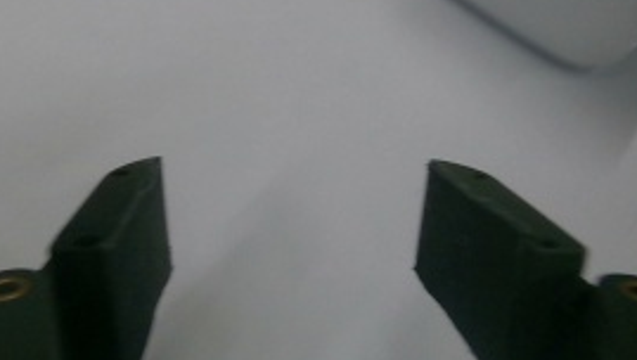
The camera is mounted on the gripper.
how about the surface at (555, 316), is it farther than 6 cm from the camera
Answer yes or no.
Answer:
Yes.
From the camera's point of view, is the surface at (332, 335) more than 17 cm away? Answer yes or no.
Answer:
No.
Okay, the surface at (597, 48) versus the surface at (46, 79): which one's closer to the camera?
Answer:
The surface at (46, 79).
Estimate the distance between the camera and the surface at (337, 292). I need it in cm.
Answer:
Approximately 14.6 cm.
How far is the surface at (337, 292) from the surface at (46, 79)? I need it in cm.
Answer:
Approximately 11.2 cm.
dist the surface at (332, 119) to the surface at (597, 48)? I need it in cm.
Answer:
Approximately 13.0 cm.
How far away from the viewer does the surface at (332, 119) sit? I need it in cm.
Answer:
Approximately 18.4 cm.
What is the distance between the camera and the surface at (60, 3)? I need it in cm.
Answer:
Approximately 17.5 cm.
